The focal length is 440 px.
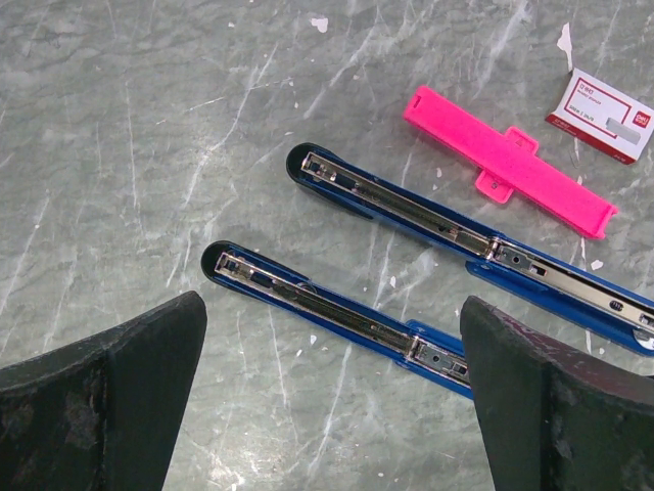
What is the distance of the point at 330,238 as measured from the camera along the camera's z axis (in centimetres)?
30.5

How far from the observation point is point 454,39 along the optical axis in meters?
0.31

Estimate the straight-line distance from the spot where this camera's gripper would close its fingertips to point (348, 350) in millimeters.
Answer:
160

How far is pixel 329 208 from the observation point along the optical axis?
0.31 m

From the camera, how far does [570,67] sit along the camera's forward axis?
309mm

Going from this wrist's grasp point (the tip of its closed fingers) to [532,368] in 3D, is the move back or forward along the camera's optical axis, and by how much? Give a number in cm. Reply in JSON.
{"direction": "back", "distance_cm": 6.2}

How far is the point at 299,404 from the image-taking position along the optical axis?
298 mm

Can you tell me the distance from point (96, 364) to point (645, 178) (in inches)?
13.96

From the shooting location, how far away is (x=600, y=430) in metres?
0.06

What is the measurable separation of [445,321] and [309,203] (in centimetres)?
12.4

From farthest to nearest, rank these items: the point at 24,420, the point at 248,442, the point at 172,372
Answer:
the point at 248,442 → the point at 172,372 → the point at 24,420

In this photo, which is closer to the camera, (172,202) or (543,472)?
(543,472)

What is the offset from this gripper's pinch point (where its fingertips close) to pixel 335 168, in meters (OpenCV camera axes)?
(0.004, -0.067, 0.132)

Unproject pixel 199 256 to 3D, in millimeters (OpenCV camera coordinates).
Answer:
(-87, 7, 307)

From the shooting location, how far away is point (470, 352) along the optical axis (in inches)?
5.25

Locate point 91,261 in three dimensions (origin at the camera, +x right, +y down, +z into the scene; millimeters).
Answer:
(-161, 11, 308)

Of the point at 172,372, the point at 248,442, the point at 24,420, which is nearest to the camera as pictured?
the point at 24,420

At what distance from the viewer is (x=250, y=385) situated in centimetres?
30.0

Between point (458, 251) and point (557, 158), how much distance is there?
10.6 centimetres

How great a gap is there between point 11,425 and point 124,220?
264 mm

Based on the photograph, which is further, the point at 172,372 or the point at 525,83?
the point at 525,83

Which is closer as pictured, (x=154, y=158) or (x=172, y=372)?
(x=172, y=372)

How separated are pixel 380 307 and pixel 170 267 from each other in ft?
0.48

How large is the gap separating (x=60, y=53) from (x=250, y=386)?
26.8cm

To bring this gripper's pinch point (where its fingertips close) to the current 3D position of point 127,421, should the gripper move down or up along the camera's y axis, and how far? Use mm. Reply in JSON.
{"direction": "down", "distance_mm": 21}

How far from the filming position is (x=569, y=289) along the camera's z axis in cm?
27.4

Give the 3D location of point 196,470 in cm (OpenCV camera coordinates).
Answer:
(-8.7, 15.0, 29.7)
